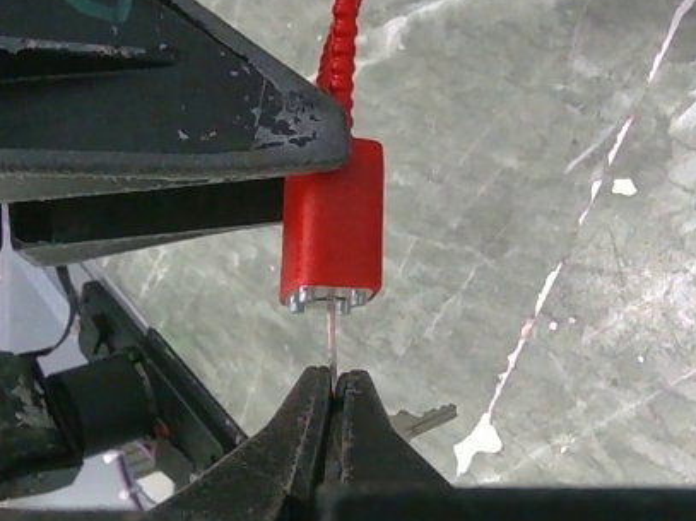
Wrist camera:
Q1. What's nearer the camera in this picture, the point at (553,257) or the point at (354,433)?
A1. The point at (354,433)

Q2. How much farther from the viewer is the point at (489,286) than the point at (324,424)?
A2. Around 0.190m

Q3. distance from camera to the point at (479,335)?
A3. Around 0.310m

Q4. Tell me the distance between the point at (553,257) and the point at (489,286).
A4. Around 0.033m

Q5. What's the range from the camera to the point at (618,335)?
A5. Around 0.263m

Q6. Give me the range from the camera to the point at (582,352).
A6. Around 0.275m

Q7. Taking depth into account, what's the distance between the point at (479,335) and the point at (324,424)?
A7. Around 0.207m

